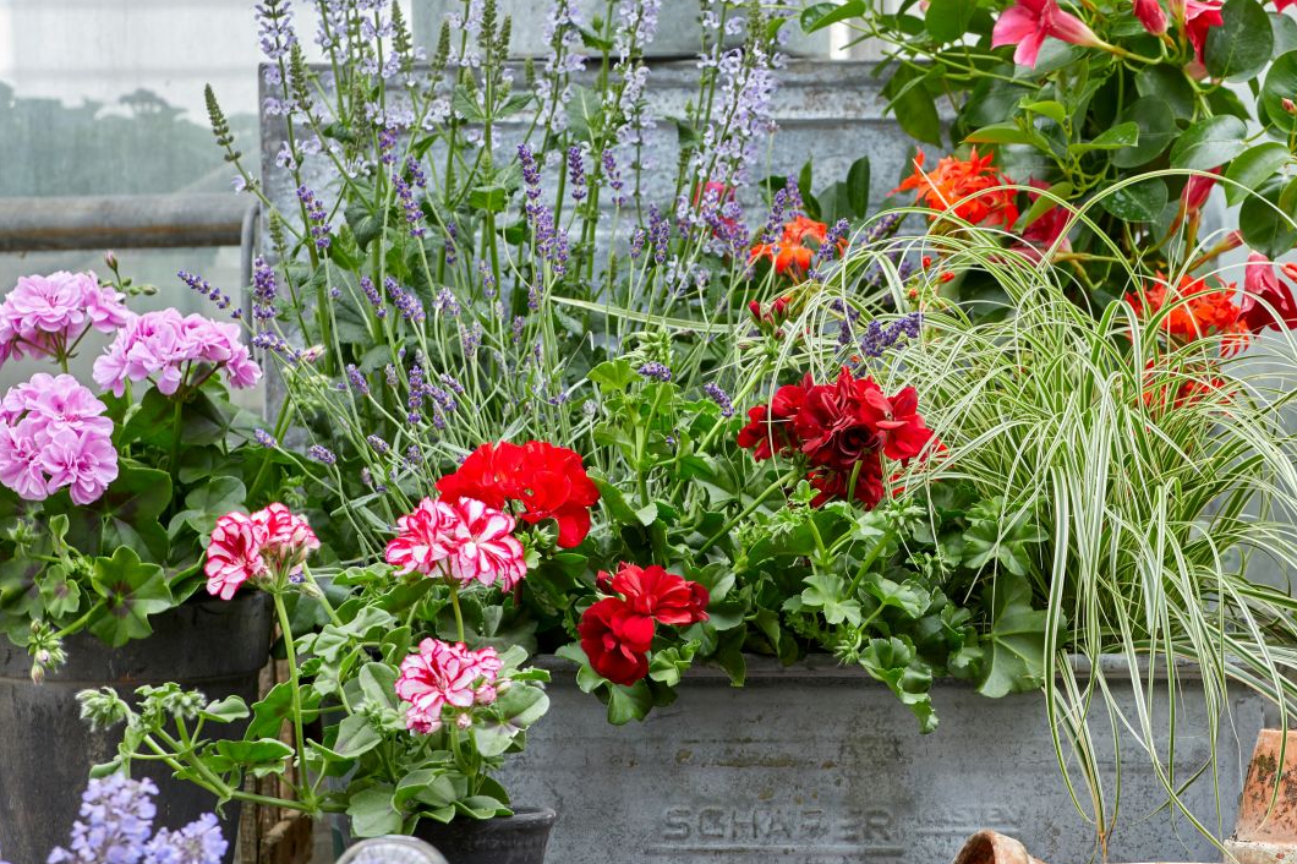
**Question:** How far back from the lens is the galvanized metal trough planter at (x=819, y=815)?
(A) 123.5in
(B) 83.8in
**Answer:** B

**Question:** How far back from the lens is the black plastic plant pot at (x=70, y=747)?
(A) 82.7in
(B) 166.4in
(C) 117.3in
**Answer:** A

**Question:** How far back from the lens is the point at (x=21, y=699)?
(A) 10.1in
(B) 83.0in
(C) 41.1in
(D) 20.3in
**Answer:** B

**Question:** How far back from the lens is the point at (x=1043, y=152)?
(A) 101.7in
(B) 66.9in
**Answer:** A

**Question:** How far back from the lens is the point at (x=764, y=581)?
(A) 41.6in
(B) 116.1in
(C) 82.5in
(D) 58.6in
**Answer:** C

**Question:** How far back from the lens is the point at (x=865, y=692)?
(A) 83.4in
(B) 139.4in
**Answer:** A

